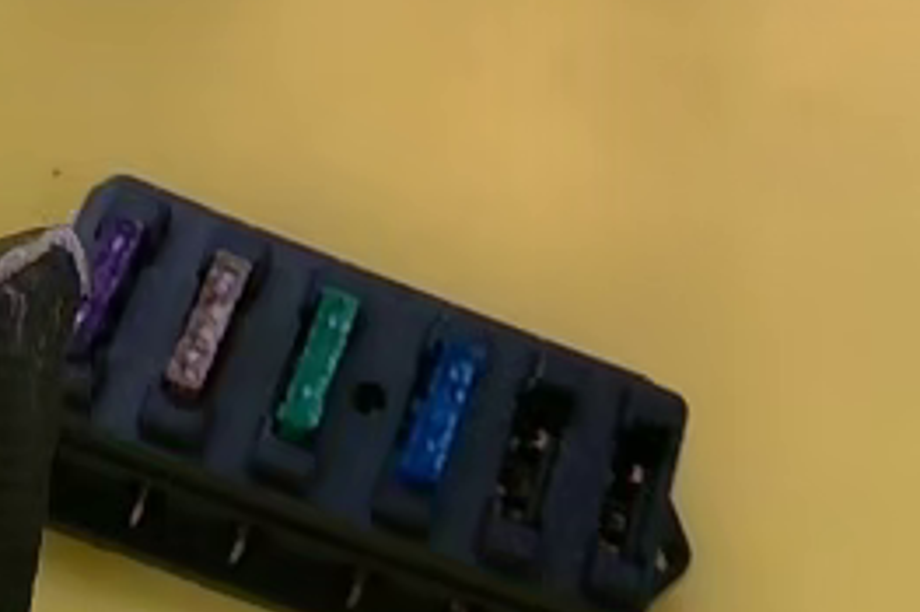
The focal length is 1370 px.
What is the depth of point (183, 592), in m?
0.19
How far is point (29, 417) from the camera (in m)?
0.09
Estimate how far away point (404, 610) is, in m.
0.19
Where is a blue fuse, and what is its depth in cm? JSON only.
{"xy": [435, 417], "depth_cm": 18.5}
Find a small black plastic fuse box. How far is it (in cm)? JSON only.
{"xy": [309, 435], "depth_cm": 17.9}
